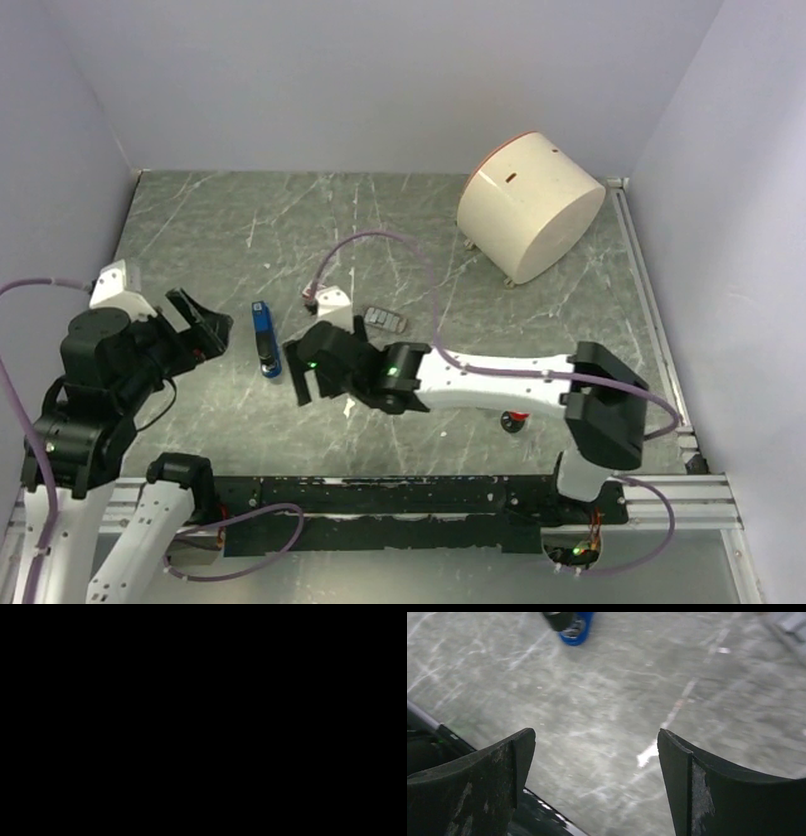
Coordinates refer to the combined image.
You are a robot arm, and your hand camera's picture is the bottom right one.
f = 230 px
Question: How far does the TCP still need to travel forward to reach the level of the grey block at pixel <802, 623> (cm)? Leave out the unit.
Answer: 12.0

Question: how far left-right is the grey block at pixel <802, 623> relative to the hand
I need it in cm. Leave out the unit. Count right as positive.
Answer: +19.3

